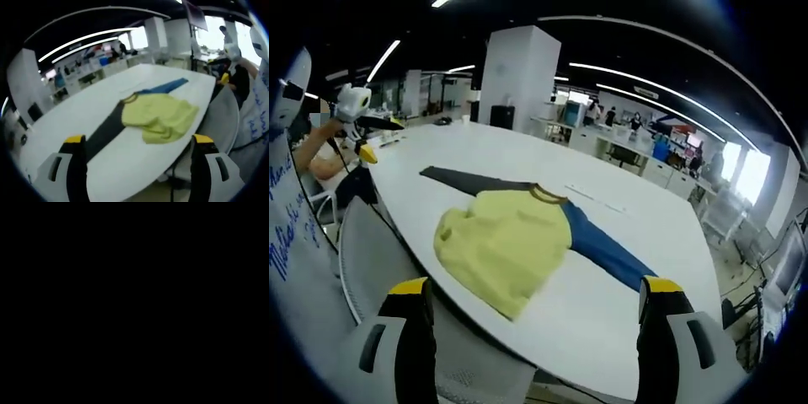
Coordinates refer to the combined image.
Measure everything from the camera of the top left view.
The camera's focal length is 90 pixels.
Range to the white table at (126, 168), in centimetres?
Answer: 23.7
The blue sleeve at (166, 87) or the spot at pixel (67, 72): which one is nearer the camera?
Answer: blue sleeve at (166, 87)
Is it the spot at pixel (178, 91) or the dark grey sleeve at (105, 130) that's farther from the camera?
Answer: spot at pixel (178, 91)
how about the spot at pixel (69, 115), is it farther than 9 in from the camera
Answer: yes
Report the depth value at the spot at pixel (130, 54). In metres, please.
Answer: 3.221
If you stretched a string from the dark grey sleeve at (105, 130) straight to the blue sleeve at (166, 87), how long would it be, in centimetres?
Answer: 49.7
